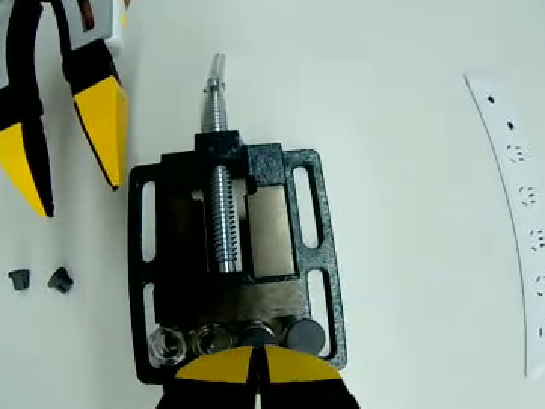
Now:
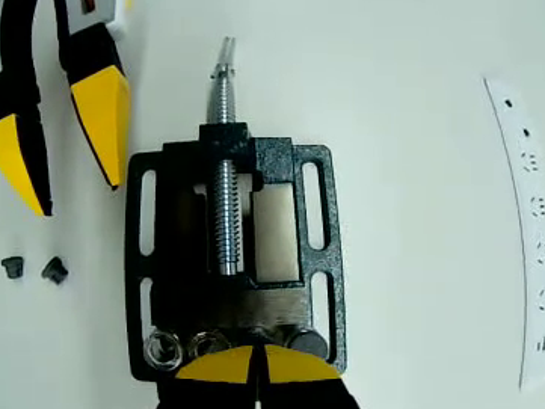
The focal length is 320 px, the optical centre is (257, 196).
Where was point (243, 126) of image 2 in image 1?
[235, 133]
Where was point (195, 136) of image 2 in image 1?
[191, 146]
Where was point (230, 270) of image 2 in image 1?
[228, 268]
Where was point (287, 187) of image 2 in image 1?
[279, 189]
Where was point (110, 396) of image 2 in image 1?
[114, 395]
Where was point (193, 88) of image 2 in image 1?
[187, 99]
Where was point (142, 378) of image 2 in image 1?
[146, 379]
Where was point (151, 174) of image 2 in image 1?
[151, 184]
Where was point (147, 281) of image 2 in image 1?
[150, 285]
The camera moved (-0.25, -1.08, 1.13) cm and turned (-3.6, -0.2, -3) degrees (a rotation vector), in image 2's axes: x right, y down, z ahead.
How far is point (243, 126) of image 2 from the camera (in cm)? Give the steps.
Same point in image 1: (235, 133)
Lens distortion: small
Without the rotation = (235, 133) rotated by (3.6, 0.2, 3) degrees = (240, 111)
Disparity in y = 111 − 126 = -15 px
Pixels from centre = 111 − 196 = -85 px
Depth = (focal length × move down − pixels from centre × move ahead) ÷ disparity = (320 × (-1.08) − (-85) × 1.13) ÷ (-15) = (-345.6 − (-96.05)) ÷ (-15) = -249.55 ÷ (-15) = 16.6 cm
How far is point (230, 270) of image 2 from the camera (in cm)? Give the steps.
Same point in image 1: (228, 268)
Lens distortion: small
Without the rotation = (228, 268) rotated by (3.6, 0.2, 3) degrees = (226, 246)
Disparity in y = 246 − 270 = -24 px
Pixels from centre = 246 − 196 = 50 px
Depth = (focal length × move down − pixels from centre × move ahead) ÷ disparity = (320 × (-1.08) − 50 × 1.13) ÷ (-24) = (-345.6 − 56.5) ÷ (-24) = -402.1 ÷ (-24) = 16.8 cm
